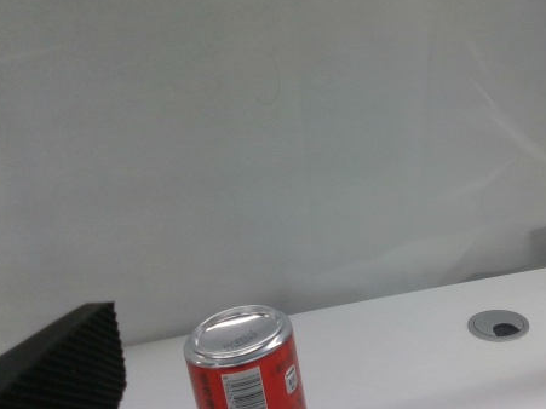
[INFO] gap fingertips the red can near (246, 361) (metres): 0.16
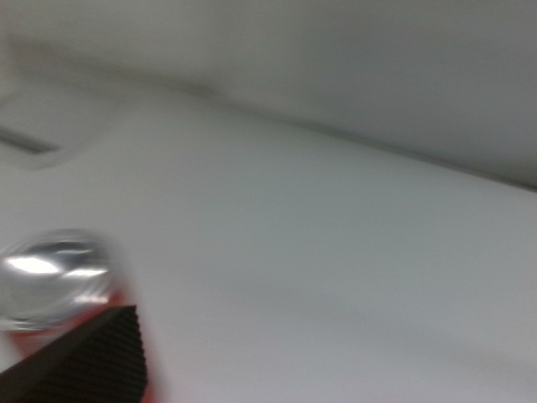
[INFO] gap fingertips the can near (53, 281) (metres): 0.17
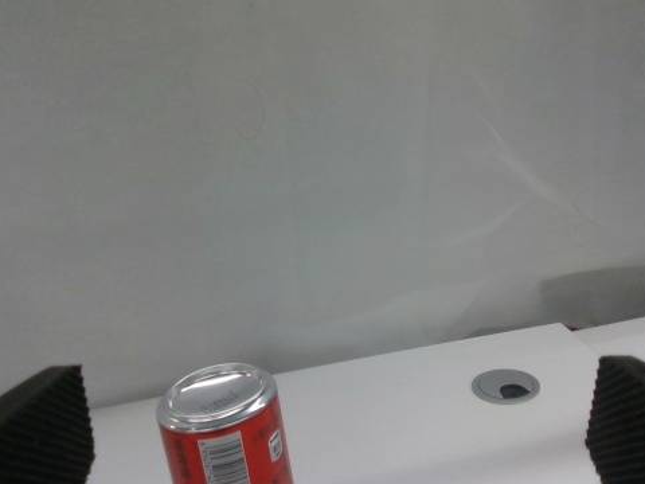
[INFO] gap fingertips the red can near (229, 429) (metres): 0.16
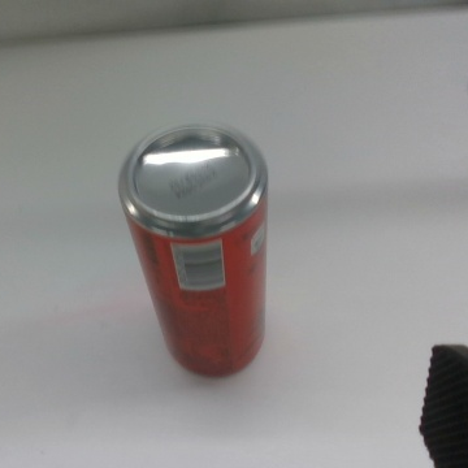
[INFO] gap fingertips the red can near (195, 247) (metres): 0.10
